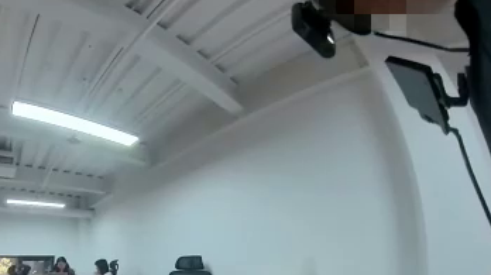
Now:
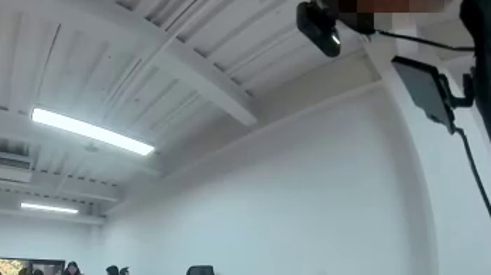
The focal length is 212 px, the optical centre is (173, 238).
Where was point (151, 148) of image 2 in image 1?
[136, 139]
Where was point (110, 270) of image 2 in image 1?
[99, 263]
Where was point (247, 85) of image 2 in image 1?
[232, 72]
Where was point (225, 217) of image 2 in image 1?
[212, 207]
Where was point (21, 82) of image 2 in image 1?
[1, 76]
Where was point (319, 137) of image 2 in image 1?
[305, 124]
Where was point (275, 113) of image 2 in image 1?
[261, 101]
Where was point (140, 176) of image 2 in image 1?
[126, 168]
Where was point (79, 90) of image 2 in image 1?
[61, 82]
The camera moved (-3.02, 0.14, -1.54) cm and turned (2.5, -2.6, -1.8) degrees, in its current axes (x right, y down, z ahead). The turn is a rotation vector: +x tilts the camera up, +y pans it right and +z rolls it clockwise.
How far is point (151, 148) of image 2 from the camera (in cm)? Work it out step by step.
Match in image 1: (136, 139)
Lens distortion: too large to triangulate
Estimated depth: about 194.8 cm
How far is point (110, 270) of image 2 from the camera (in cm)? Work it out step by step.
Match in image 1: (99, 263)
Lens distortion: small
Without the rotation = (99, 263) rotated by (-2.5, 2.6, 1.8) degrees = (108, 270)
Shift in x = 108 - 110 = -2 px, too small to triangulate
Estimated depth: about 327.5 cm
